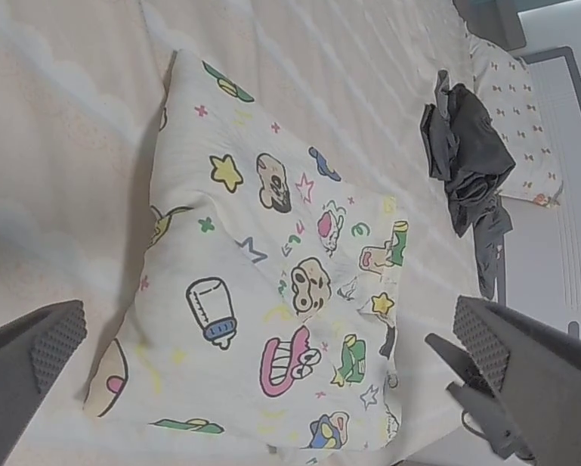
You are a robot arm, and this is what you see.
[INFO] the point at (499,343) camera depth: 9 cm
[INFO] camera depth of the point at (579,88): 140 cm
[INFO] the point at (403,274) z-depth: 55 cm
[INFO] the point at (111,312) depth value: 19 cm
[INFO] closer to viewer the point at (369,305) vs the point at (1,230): the point at (1,230)
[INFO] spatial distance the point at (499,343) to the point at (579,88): 188 cm
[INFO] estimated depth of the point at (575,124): 139 cm
